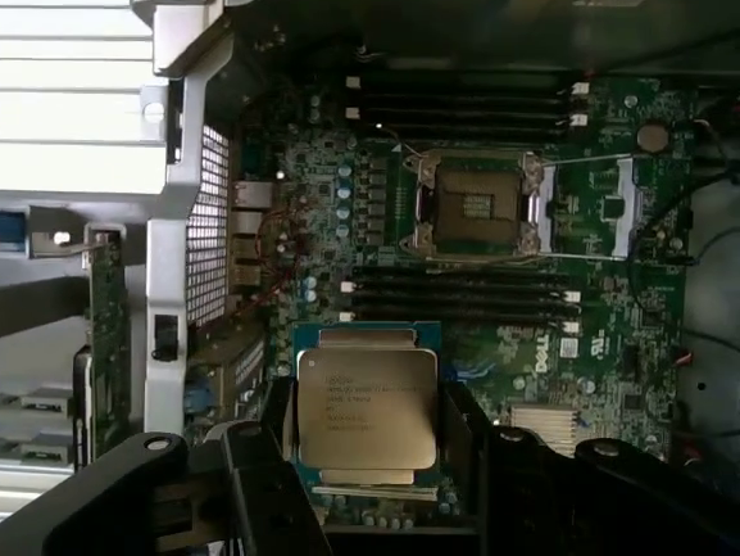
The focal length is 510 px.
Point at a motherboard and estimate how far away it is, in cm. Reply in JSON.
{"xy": [481, 208], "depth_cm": 34.7}
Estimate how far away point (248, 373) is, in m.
0.31
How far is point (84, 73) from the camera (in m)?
0.38
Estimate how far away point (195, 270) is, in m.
0.23
